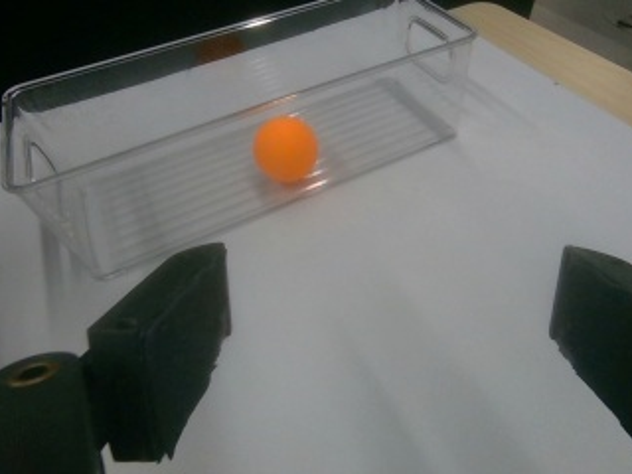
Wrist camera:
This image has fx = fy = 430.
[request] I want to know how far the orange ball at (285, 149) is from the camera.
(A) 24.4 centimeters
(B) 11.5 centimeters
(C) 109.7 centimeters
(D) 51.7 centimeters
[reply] A
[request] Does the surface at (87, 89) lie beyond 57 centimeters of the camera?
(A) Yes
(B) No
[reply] B
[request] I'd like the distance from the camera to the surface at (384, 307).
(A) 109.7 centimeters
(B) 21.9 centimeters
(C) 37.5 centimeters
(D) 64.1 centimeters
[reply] B
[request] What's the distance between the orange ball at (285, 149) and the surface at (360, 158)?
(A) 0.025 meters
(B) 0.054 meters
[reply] B
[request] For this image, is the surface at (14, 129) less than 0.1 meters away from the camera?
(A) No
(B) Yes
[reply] A
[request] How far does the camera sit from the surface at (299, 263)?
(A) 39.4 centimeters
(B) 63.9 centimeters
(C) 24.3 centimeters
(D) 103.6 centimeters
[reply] C
